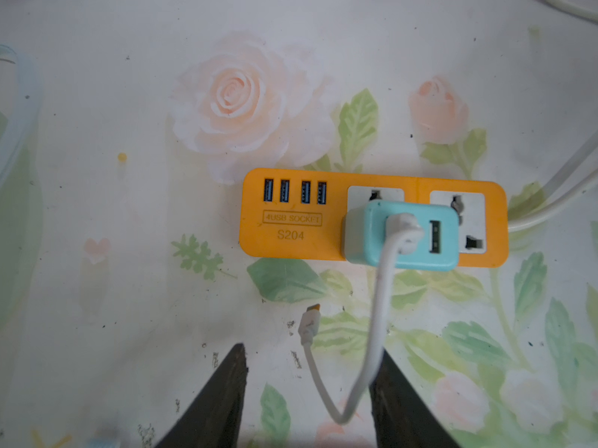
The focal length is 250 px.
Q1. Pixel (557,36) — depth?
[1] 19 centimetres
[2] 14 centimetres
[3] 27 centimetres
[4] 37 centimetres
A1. 1

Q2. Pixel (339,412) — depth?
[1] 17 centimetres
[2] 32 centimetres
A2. 1

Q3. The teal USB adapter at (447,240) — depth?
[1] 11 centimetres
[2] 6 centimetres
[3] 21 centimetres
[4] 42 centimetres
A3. 1

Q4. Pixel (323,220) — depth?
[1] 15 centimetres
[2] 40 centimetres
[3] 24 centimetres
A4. 1

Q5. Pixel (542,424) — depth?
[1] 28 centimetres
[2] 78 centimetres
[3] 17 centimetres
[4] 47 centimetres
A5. 3

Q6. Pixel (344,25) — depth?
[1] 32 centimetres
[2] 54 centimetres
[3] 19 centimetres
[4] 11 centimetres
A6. 3

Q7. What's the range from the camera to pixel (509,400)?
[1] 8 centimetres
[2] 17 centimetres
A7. 2

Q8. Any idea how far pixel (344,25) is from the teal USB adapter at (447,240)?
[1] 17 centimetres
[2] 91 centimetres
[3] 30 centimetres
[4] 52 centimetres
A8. 1

